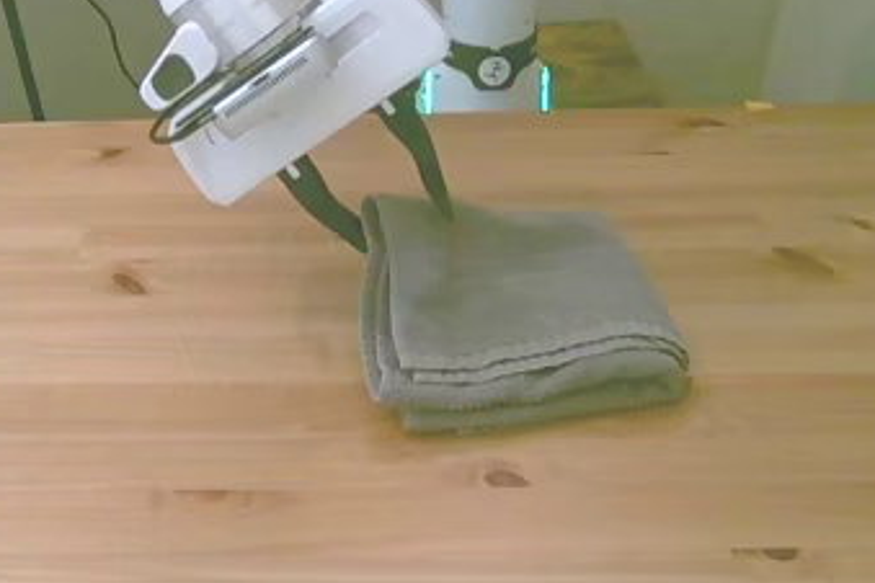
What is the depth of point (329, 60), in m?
0.661
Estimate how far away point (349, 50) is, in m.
0.657
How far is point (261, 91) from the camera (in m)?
0.677
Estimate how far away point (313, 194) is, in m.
0.704
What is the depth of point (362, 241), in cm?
72.2
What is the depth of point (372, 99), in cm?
68.6
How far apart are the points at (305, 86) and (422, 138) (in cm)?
8.5
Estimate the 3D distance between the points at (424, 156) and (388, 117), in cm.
3.6
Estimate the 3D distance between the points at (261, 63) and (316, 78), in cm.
3.8
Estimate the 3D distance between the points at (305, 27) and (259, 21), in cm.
3.5
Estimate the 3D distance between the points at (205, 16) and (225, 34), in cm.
1.7
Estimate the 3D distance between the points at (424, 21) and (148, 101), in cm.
18.8
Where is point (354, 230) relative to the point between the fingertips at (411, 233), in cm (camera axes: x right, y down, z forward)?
-4.0, -0.2, 0.2
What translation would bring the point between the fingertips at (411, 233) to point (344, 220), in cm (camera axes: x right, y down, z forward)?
-4.7, -0.9, -0.5
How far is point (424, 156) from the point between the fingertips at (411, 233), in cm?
6.3
